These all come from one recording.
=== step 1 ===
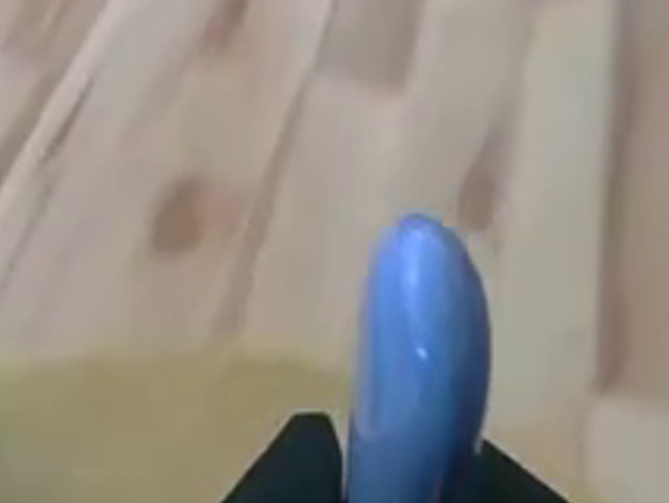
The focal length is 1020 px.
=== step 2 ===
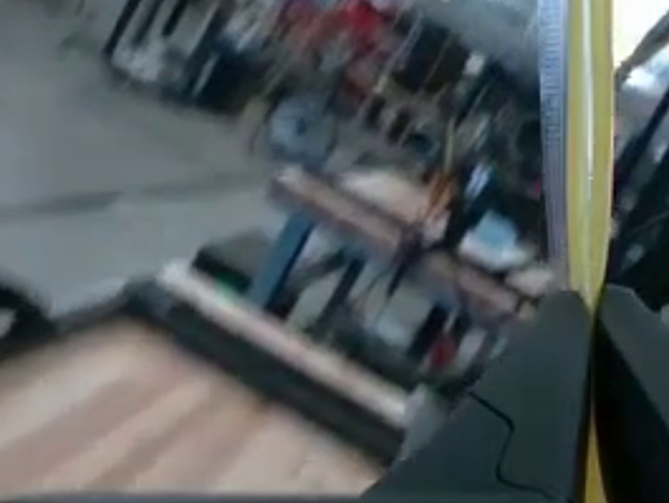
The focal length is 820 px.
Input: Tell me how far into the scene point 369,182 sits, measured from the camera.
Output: 242.6 cm
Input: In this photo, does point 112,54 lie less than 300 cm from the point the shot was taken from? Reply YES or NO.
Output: NO
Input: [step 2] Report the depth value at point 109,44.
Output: 591.1 cm
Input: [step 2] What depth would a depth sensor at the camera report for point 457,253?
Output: 201.0 cm
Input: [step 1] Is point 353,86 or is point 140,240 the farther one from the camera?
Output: point 353,86
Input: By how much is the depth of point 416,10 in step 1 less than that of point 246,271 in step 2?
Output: 177.9 cm
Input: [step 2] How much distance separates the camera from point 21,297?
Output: 73.4 cm
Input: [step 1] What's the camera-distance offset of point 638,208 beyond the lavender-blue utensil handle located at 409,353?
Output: 35.4 cm
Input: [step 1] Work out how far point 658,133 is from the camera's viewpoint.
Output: 46.2 cm
